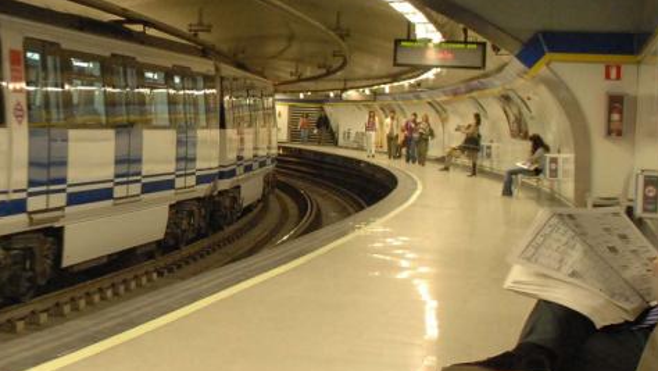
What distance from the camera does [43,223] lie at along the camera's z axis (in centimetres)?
1069

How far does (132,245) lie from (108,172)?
151 cm

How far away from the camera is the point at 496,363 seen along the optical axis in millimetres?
3595

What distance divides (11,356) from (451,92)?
29.8m

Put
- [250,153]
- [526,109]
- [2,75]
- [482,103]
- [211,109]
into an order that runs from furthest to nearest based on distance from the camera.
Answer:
[482,103]
[526,109]
[250,153]
[211,109]
[2,75]

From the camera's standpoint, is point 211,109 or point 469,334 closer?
point 469,334

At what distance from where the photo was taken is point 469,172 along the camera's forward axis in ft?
104

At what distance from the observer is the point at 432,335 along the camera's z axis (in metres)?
7.74

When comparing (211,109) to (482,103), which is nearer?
(211,109)

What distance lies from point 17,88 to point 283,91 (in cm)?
5298

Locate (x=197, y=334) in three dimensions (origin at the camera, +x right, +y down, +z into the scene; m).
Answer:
(-0.85, 0.96, 7.35)

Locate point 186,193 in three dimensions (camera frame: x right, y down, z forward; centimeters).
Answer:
(-196, 12, 1562)

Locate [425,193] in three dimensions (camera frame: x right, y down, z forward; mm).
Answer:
(1898, 162, 22682)

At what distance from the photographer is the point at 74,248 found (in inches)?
462

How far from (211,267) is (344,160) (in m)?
24.9

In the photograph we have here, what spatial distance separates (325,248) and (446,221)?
436 cm

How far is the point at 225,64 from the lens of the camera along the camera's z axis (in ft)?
60.9

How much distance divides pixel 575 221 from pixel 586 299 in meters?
0.35

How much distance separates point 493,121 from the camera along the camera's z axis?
116ft

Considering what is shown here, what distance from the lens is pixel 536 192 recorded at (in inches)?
982

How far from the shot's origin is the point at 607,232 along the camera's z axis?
4.15 metres

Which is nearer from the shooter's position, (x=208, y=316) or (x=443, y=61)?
(x=208, y=316)

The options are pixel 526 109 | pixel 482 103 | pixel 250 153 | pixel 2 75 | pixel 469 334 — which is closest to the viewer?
pixel 469 334
